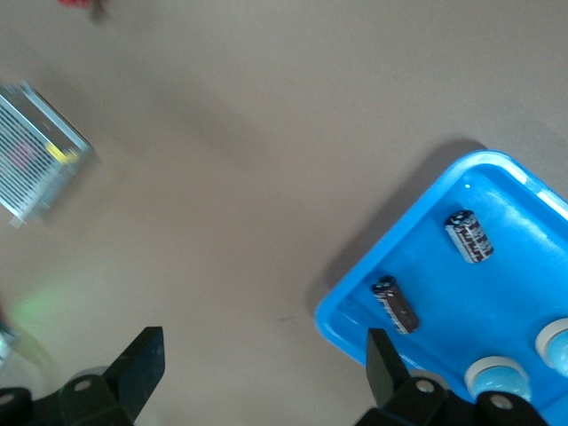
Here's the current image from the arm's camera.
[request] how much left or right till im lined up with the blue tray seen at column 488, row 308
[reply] Right by 23.6 cm
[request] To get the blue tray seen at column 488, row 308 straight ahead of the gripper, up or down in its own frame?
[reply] Down
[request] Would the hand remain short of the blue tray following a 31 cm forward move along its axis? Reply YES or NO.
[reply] NO
